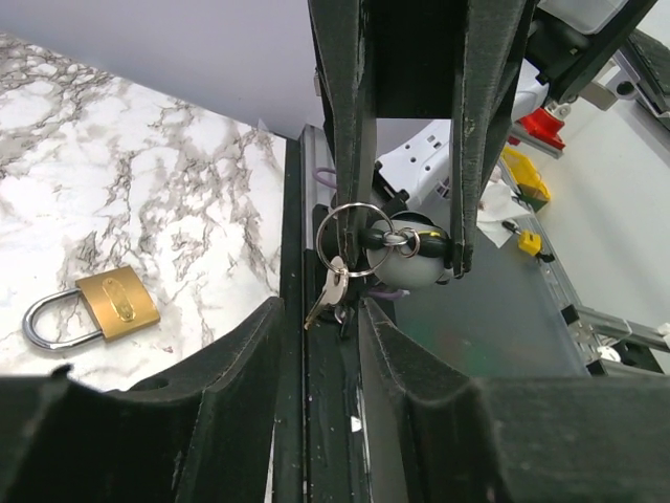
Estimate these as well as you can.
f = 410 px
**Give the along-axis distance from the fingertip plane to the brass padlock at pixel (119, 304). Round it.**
13 cm

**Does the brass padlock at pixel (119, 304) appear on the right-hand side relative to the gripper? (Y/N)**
N

